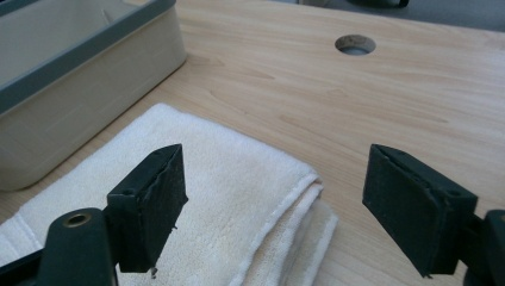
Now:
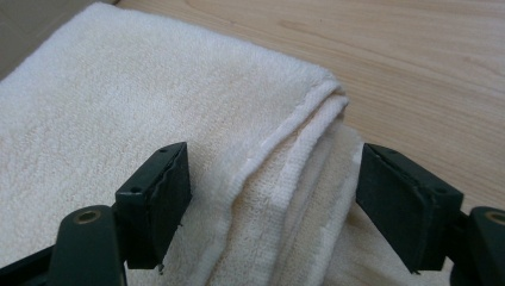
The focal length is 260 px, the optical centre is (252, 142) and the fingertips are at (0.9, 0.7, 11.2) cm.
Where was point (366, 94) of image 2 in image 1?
[339, 178]
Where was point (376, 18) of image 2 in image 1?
[349, 121]
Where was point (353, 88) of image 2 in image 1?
[330, 172]
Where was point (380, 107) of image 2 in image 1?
[348, 188]
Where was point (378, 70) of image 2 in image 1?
[347, 161]
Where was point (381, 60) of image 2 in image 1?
[350, 153]
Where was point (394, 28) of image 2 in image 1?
[360, 129]
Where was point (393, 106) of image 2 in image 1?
[357, 188]
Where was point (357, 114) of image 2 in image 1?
[332, 192]
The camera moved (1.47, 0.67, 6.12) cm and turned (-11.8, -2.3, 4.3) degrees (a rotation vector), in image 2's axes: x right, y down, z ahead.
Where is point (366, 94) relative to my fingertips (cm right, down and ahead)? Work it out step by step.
Match in image 1: (339, 178)
Lens distortion: small
Without the rotation = (339, 178) rotated by (11.8, 2.3, -4.3) degrees = (351, 117)
Parallax in y = 117 − 94 = 23 px
Pixels from centre = 117 − 142 = -25 px
Depth = (focal length × move down − pixels from centre × move ahead) / parallax = (260 × 0.67 − (-25) × 6.12) / 23 = (174.2 − (-153)) / 23 = 327.2 / 23 = 14.2 cm
Right of the camera = (x − centre x) × depth / focal length = (366 − 252) × 14.2 / 260 = 6.2 cm
Down from the camera = (y − centre y) × depth / focal length = (94 − 142) × 14.2 / 260 = -2.6 cm
Offset = (right, down, depth) − fingertips = (6.2, -2.6, 14.2) − (0.9, 0.7, 11.2) = (5.3, -3.3, 3.0) cm
Is that point where the fingertips would close? no
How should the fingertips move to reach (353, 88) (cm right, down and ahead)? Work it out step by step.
Match in image 1: (330, 172)
Lens distortion: small
Without the rotation = (330, 172) rotated by (11.8, 2.3, -4.3) degrees = (342, 112)
Parallax in y = 112 − 88 = 24 px
Pixels from centre = 112 − 142 = -30 px
Depth = (focal length × move down − pixels from centre × move ahead) / parallax = (260 × 0.67 − (-30) × 6.12) / 24 = (174.2 − (-183.6)) / 24 = 357.8 / 24 = 14.9 cm
Right of the camera = (x − centre x) × depth / focal length = (353 − 252) × 14.9 / 260 = 5.8 cm
Down from the camera = (y − centre y) × depth / focal length = (88 − 142) × 14.9 / 260 = -3.1 cm
Offset = (right, down, depth) − fingertips = (5.8, -3.1, 14.9) − (0.9, 0.7, 11.2) = (4.9, -3.8, 3.7) cm
Is that point where the fingertips would close? no
